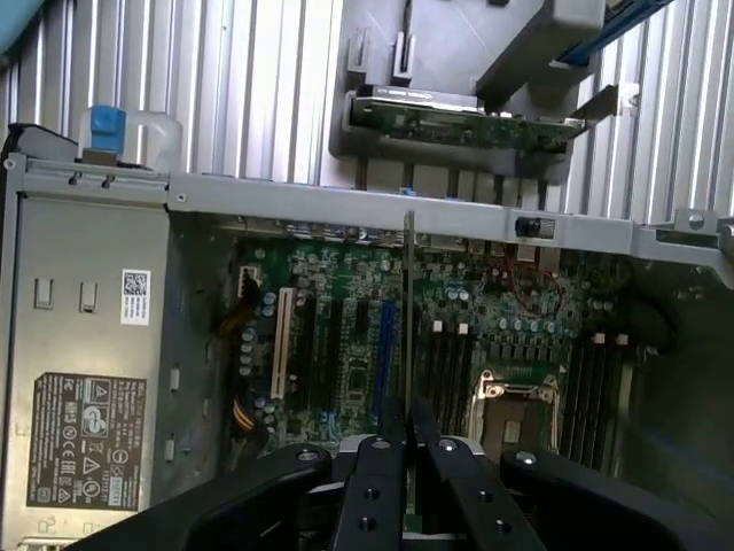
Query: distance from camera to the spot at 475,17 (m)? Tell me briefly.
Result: Looks like 0.373 m.
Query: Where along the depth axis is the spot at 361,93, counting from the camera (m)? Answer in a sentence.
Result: I'd say 0.305 m.
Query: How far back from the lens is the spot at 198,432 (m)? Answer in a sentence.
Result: The camera is 0.297 m from the spot at 198,432.
